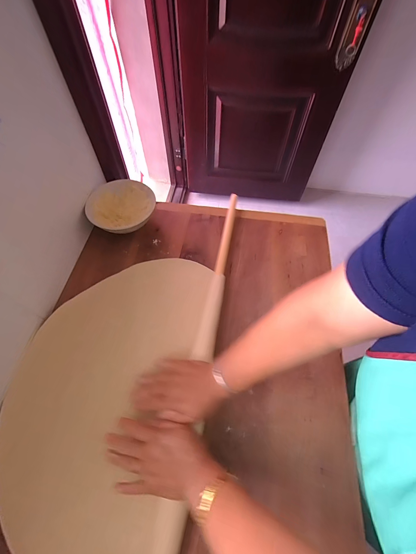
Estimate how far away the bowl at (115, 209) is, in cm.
63.0
